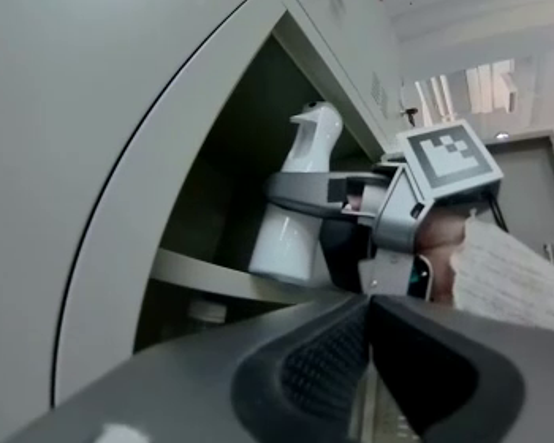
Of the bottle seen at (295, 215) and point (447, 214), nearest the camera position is point (447, 214).
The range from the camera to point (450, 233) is 138 millimetres.
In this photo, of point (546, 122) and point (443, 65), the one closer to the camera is point (443, 65).
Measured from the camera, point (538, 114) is 1956 millimetres away.
